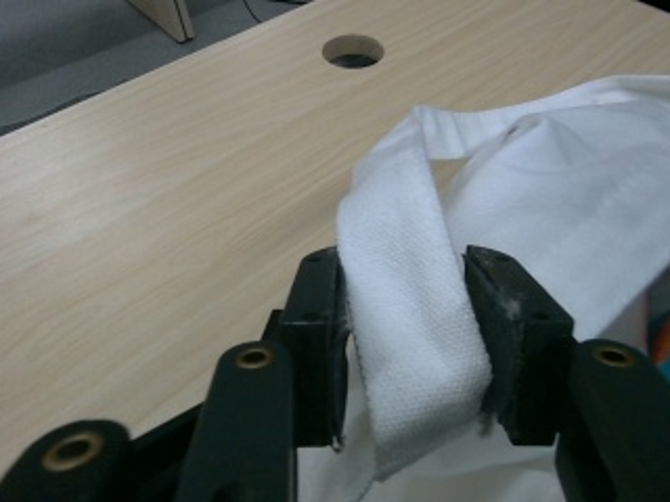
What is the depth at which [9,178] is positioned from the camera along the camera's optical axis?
0.294 meters

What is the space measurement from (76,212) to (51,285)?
0.163 feet

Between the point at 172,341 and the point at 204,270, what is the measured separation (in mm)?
41

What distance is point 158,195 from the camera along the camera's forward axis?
281 mm

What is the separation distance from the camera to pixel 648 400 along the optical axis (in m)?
0.058

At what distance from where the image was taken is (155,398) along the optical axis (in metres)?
0.209

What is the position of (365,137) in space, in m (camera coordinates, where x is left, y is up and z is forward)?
(-0.021, 0.077, 0.304)

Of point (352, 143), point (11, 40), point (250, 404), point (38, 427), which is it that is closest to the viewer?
point (250, 404)

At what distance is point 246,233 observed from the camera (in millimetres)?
262

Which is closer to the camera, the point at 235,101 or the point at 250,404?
the point at 250,404

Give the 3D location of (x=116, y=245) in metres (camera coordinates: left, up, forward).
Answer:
(0.120, 0.003, 0.260)

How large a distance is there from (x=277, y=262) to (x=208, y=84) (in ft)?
0.564

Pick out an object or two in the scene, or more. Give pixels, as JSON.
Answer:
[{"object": "white strap", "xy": [411, 314]}]

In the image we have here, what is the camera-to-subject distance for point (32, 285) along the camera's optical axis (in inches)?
9.74

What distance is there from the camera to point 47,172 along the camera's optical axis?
0.969 feet

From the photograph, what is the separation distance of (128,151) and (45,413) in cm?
16.7

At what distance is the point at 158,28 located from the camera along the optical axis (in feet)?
5.525
